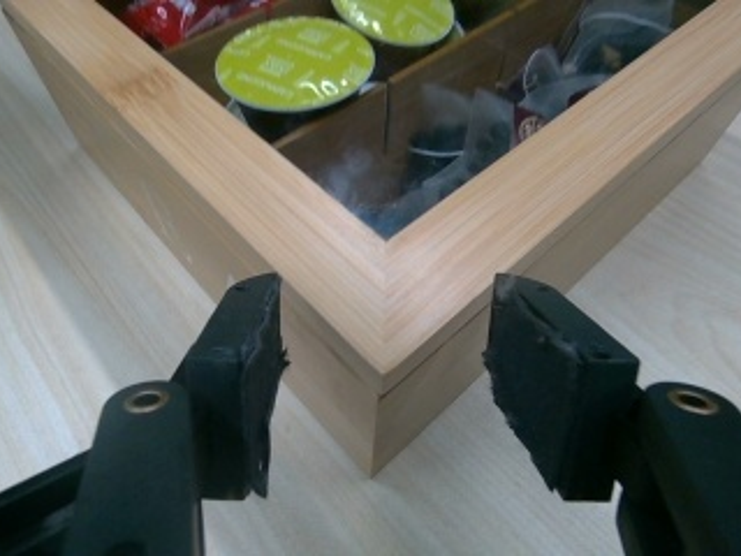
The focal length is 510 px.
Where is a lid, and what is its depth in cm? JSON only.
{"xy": [297, 63], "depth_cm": 16.5}
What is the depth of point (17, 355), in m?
0.199
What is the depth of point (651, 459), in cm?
6.1
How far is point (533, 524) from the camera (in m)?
0.161
